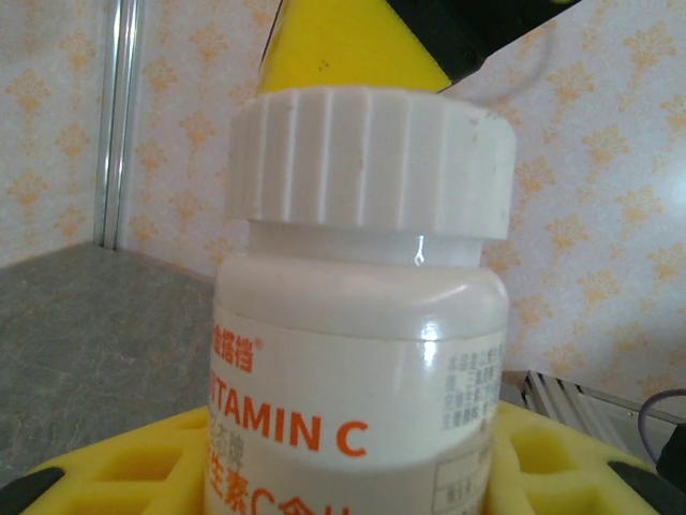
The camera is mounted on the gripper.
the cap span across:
1.8 cm
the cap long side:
4.4 cm
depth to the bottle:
5.4 cm
